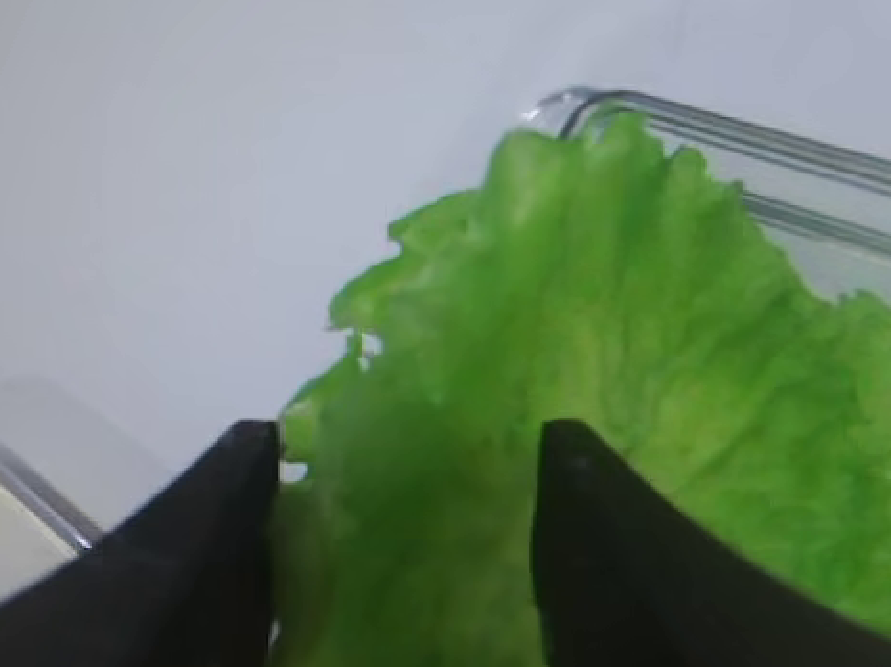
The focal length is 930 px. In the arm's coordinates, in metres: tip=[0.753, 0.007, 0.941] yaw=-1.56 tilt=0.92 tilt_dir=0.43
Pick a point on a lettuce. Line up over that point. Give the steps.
Lettuce: pixel (654, 403)
Spot straight below the gripper: (406, 490)
Offset right in the image ≈ 0.024 m
Offset up in the image ≈ 0.020 m
Image right, in the arm's axes = (cos(yaw), sin(yaw)) = (cos(-1.56), sin(-1.56)) = (0.011, -1.000)
Image up, in the arm's axes = (-sin(yaw), cos(yaw)) = (1.000, 0.011)
Move = offset right × image right + offset up × image up = 0.024 × (0.011, -1.000) + 0.020 × (1.000, 0.011) = (0.020, -0.024) m
New position = tip + move = (0.753, 0.007) + (0.020, -0.024) = (0.773, -0.017) m
Distance to move = √(0.020² + (-0.024)²) = 0.031 m
Lined up to begin with (within 0.02 m)? 0.031 ≥ 0.02, so no
